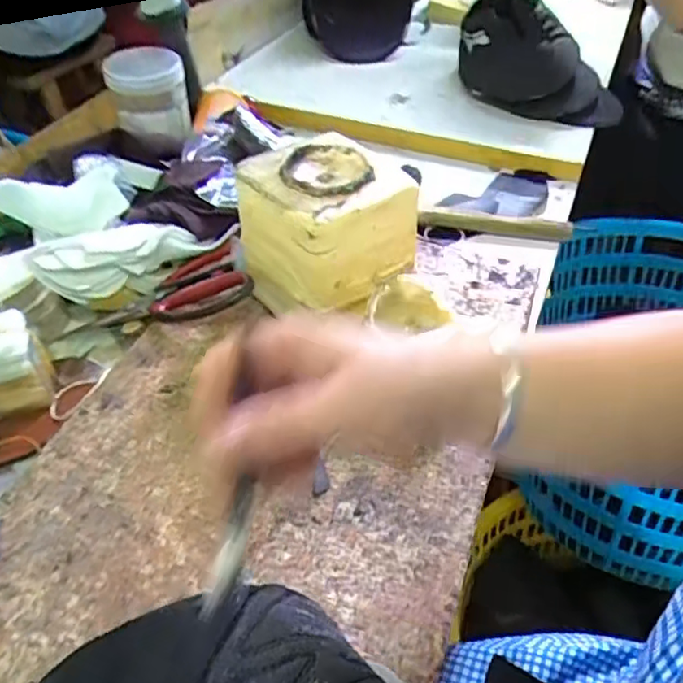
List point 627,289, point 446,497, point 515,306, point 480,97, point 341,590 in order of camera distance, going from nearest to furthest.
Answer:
point 341,590
point 446,497
point 515,306
point 480,97
point 627,289

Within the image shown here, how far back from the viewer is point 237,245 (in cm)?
53.4

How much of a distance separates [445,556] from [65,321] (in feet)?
1.30

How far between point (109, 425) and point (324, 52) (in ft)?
2.60

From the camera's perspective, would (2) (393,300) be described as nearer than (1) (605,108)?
Yes

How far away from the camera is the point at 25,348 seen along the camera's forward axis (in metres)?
0.46

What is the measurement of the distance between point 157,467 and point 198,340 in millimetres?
126

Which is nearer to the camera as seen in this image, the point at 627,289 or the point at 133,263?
the point at 133,263

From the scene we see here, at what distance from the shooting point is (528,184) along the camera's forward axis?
2.367 ft

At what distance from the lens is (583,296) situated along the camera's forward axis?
112.9 centimetres

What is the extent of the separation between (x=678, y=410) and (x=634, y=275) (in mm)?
835

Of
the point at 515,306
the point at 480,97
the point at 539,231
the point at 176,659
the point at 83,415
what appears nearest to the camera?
the point at 176,659

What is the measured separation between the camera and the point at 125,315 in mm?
539

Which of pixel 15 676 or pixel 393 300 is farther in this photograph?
pixel 393 300

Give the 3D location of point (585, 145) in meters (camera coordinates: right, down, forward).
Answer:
(0.321, -0.258, 0.808)

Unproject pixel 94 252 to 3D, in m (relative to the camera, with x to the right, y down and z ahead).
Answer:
(-0.209, -0.075, 0.519)

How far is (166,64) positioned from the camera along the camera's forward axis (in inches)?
28.45

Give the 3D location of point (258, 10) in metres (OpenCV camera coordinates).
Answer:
(-0.125, -0.497, 0.923)

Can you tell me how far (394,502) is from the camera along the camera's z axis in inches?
15.59

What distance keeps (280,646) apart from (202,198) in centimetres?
42.6

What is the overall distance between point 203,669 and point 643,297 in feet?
3.53

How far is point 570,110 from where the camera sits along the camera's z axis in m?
0.78

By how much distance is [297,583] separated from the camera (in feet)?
1.18
